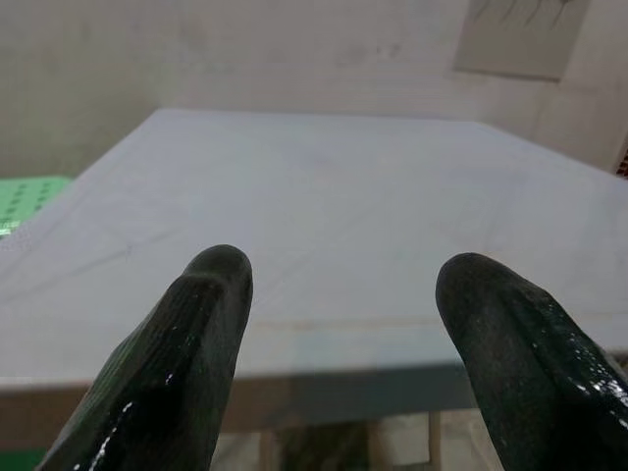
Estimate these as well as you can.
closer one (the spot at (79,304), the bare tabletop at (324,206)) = the spot at (79,304)
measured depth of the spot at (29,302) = 0.236m
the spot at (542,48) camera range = 0.938m
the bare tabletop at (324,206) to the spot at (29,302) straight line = 0.261m
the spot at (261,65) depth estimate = 0.878m
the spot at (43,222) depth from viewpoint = 0.332m
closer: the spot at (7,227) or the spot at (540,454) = the spot at (540,454)
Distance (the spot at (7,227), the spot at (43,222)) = 0.424m
